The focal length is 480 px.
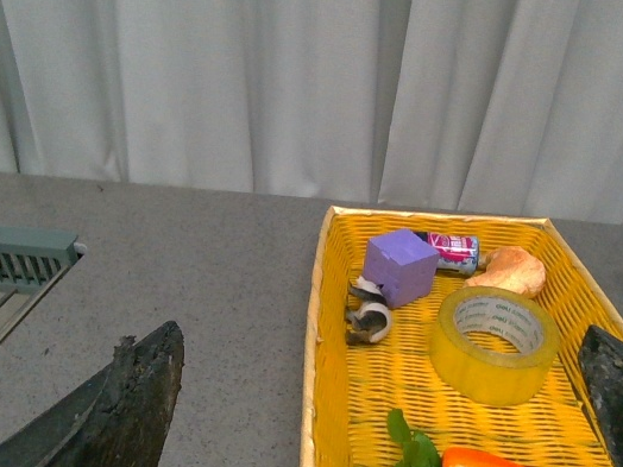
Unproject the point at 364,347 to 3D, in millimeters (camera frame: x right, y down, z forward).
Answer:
(53, 114, 466)

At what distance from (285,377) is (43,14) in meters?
0.580

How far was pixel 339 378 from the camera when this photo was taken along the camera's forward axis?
1.331ft

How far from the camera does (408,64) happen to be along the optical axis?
0.616 meters

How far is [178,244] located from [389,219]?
27.7 centimetres

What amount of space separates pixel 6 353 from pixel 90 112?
15.58 inches

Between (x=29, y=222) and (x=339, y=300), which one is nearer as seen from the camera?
(x=339, y=300)

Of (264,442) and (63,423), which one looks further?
(264,442)

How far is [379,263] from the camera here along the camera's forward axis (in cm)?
51.1

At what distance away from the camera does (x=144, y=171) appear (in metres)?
0.771

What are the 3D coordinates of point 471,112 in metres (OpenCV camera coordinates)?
(0.226, -0.171, 0.667)

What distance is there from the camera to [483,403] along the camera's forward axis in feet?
1.349

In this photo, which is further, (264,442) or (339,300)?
(339,300)

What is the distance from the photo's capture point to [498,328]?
1.566 ft

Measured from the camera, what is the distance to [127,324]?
50.0 centimetres

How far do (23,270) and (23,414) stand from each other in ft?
0.956

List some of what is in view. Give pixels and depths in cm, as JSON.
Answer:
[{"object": "yellow basket", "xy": [323, 412], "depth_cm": 34.1}, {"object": "grey rack", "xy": [2, 289], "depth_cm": 63.9}]

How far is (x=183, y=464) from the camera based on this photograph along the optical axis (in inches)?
14.34
